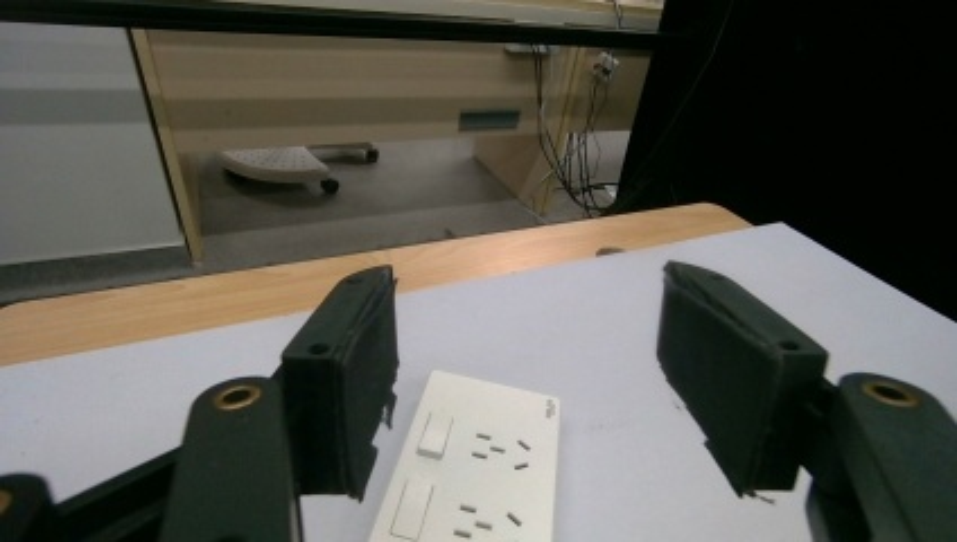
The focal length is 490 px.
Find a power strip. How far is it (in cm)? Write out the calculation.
Location: (470, 491)
Opposite edges: (403, 456), (556, 466)
Apparent size = √((556 − 403)² + (466 − 456)²) = 153 px
Actual size ≈ 8.3 cm
Depth = focal length × actual size / apparent size = 490 × 8.3 / 153 = 26.6 cm
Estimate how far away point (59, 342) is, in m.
0.34
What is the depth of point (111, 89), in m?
1.07
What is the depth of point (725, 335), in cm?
7.9
